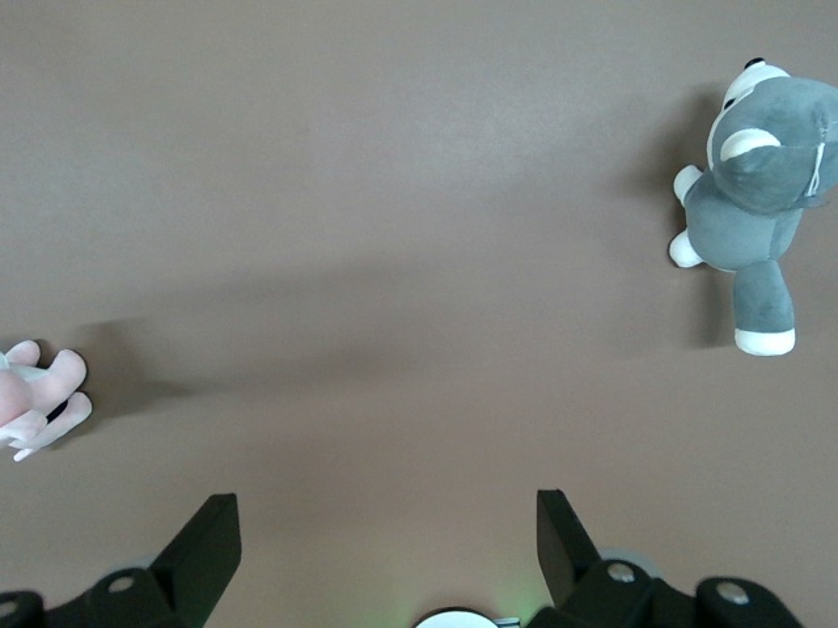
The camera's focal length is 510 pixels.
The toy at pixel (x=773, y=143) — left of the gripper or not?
no
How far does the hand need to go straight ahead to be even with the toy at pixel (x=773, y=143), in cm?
26.4cm
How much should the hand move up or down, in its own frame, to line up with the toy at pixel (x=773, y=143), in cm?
up 17.1cm
